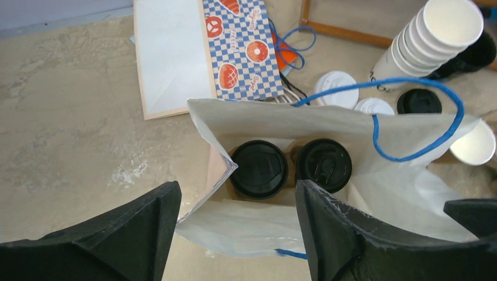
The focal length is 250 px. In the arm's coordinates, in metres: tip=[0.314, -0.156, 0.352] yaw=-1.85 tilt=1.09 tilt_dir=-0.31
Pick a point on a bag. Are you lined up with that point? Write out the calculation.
Bag: pixel (242, 228)
Spot straight below the gripper: (235, 201)
Error right in the image ≈ 0.008 m
Error up in the image ≈ -0.034 m
Image right, in the arm's axes = (cos(yaw), sin(yaw)) = (cos(-1.85), sin(-1.85)) = (-0.276, -0.961)
Image up, in the arm's axes = (-sin(yaw), cos(yaw)) = (0.961, -0.276)
Move = error right · image right + error up · image up = 0.008 · (-0.276, -0.961) + (-0.034) · (0.961, -0.276) = (-0.035, 0.002) m
Goal = tip + move = (0.314, -0.156) + (-0.035, 0.002) = (0.279, -0.154) m
Distance to move = √((-0.035)² + 0.002²) = 0.035 m
Lined up (within 0.02 m)? 0.035 ≥ 0.02, so no
